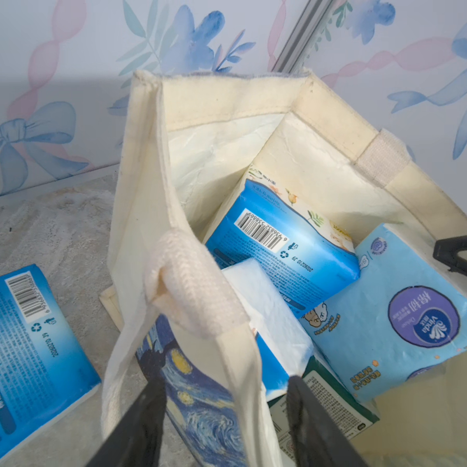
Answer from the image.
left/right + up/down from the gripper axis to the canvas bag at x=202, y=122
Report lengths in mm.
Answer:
left by 14mm and up by 75mm
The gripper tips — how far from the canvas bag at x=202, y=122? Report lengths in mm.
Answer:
128mm
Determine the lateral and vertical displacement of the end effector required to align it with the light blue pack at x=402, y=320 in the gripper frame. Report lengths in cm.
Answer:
right by 14.5cm and down by 6.7cm
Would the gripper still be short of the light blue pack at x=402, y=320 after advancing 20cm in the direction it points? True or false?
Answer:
false
